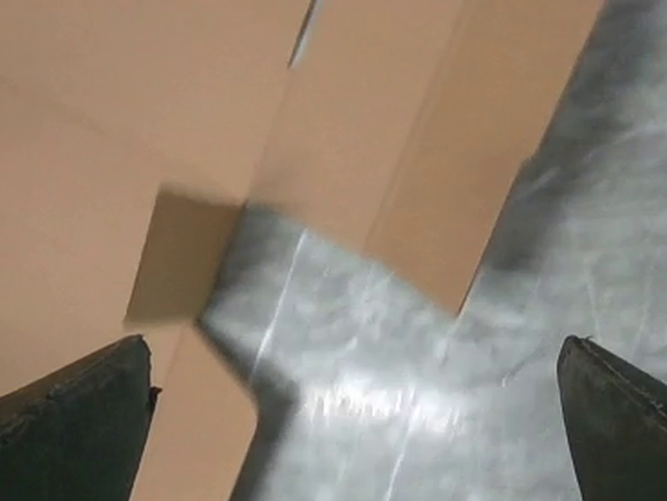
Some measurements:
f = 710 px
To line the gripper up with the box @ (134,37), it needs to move 0.11 m left.
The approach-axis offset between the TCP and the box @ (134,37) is 0.21 m.
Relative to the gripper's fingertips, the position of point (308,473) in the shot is lower.
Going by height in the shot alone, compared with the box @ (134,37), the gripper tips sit lower.
